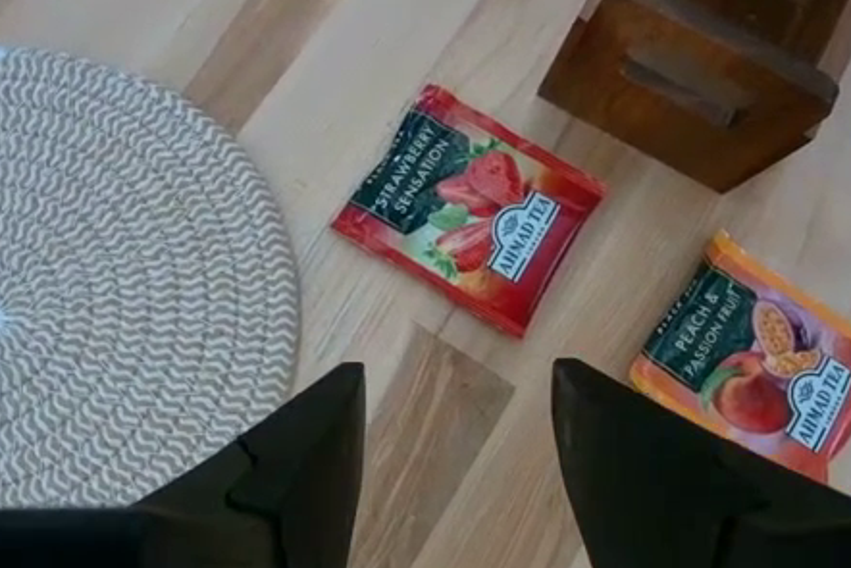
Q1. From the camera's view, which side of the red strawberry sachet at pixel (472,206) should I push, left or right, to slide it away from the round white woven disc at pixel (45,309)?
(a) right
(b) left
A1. (b) left

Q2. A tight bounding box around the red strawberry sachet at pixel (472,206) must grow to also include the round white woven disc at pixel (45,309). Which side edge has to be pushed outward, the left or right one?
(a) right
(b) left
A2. (b) left

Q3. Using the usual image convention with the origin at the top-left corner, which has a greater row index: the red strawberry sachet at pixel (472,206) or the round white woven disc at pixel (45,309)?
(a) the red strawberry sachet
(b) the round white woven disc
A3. (b) the round white woven disc

